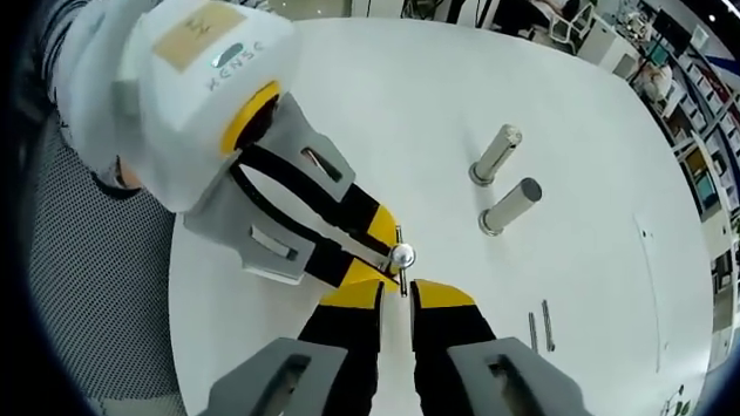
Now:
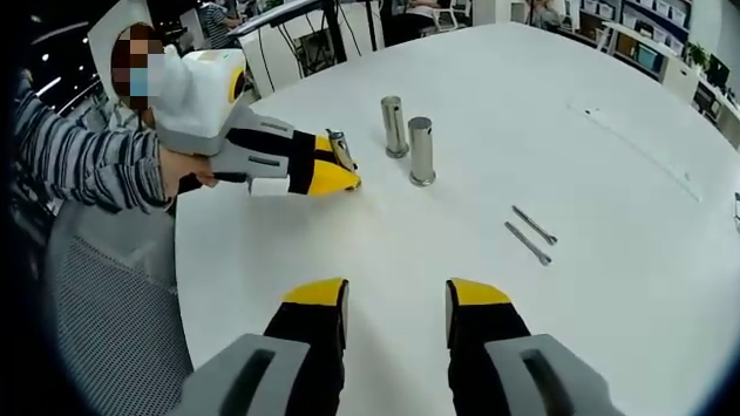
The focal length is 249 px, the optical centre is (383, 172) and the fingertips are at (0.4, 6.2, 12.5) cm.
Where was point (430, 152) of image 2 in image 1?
[517, 215]
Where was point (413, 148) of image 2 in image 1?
[504, 198]
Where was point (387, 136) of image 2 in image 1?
[482, 157]
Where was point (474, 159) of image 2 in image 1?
[541, 230]
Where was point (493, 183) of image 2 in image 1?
[542, 266]
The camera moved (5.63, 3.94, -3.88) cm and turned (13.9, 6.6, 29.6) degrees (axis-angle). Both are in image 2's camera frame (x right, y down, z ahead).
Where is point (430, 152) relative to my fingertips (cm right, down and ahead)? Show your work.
In image 1: (517, 215)
Lens distortion: too large to triangulate
Depth ≈ 21.3 cm
Right of the camera = (x - centre x) * depth / focal length = (430 - 383) * 21.3 / 249 = 4.0 cm
Down from the camera = (y - centre y) * depth / focal length = (152 - 172) * 21.3 / 249 = -1.7 cm
Offset = (right, down, depth) - fingertips = (4.0, -1.7, 21.3) - (0.4, 6.2, 12.5) = (3.6, -7.9, 8.8) cm
Between the fingers? no
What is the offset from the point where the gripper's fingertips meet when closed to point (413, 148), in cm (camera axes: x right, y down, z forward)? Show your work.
In image 1: (504, 198)
Lens distortion: too large to triangulate
Depth ≈ 21.1 cm
Right of the camera = (x - centre x) * depth / focal length = (413 - 383) * 21.1 / 249 = 2.5 cm
Down from the camera = (y - centre y) * depth / focal length = (148 - 172) * 21.1 / 249 = -2.0 cm
Offset = (right, down, depth) - fingertips = (2.5, -2.0, 21.1) - (0.4, 6.2, 12.5) = (2.1, -8.2, 8.6) cm
Between the fingers? no
